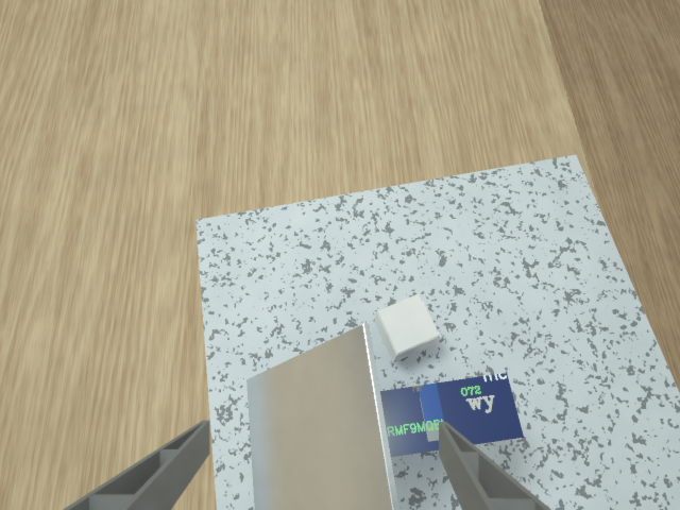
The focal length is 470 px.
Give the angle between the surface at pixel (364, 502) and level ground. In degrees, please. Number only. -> 56
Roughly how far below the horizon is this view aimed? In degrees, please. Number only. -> 68
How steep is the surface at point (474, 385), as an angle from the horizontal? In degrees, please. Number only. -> 0
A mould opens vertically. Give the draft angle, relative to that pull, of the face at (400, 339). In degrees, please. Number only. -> 90
